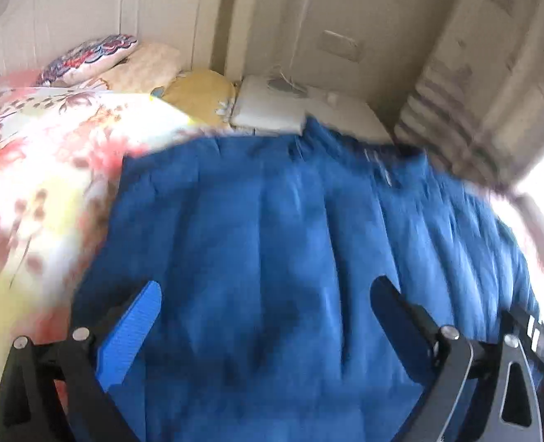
From the camera's point of view, which is nearer: the spot at pixel (369, 231) or the spot at pixel (192, 260)?
[A] the spot at pixel (192, 260)
[B] the spot at pixel (369, 231)

[A] the spot at pixel (192, 260)

the depth at the spot at pixel (317, 263)?
[A] 77mm
[B] 518mm
[C] 275mm
[D] 145mm

[D] 145mm

Can you tell how far the spot at pixel (298, 134) is from the camera?
[A] 77mm
[B] 306mm
[C] 193mm
[D] 122mm

[B] 306mm

Is the spot at pixel (248, 361) farther from the camera than the spot at pixel (56, 125)?
[A] Yes
[B] No

[B] No

Depth estimate for the spot at pixel (391, 54), please.
[A] 480mm
[B] 294mm
[C] 1276mm
[D] 783mm

[D] 783mm

